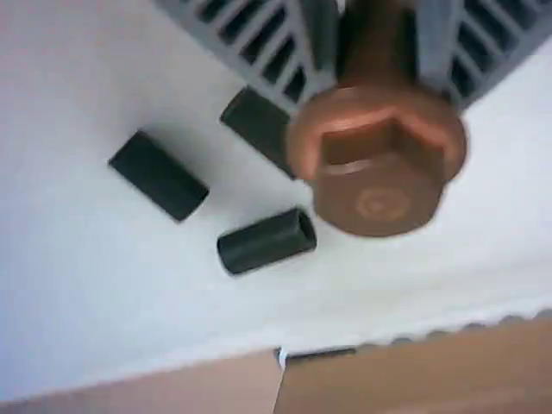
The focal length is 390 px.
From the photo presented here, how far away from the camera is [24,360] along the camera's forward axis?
24.0 cm

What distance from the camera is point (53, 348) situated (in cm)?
24.5

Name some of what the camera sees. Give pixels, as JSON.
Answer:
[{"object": "copper hex-head bolt", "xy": [374, 164]}]

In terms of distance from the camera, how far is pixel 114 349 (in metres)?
0.248

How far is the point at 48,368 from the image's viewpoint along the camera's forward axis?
0.240 m

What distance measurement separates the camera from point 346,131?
7.0cm

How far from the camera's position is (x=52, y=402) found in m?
0.230
